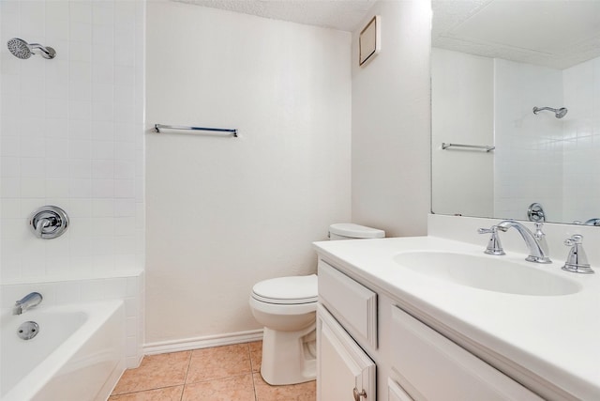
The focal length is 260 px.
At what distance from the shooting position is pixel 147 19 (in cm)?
157

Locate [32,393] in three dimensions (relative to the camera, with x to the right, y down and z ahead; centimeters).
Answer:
(-74, 53, 73)

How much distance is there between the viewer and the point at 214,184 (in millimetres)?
1688

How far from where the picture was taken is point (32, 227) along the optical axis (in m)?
1.41

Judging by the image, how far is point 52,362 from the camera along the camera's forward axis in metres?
0.87

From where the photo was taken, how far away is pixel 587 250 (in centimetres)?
64

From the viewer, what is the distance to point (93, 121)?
4.90 ft

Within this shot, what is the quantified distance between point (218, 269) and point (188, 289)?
0.21 meters

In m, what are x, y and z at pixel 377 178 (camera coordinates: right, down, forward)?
(0.47, -0.13, 1.58)

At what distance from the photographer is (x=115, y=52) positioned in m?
1.52

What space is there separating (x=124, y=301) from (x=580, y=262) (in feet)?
6.14

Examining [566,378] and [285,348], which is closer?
[566,378]

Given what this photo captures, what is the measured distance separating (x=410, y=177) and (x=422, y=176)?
0.08 m

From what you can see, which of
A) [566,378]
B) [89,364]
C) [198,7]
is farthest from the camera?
[198,7]

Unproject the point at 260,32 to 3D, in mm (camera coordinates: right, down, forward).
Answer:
(-267, -1126, 1756)

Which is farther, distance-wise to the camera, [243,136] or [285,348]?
[243,136]

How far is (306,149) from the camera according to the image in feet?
6.06

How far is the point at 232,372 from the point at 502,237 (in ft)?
4.66

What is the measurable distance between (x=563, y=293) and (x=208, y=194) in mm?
1624

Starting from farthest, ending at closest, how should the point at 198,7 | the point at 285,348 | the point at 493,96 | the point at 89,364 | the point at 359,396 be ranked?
the point at 198,7 > the point at 285,348 > the point at 89,364 > the point at 493,96 > the point at 359,396

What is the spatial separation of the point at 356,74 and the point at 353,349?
1734mm

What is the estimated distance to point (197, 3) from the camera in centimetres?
162

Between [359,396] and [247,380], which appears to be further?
[247,380]
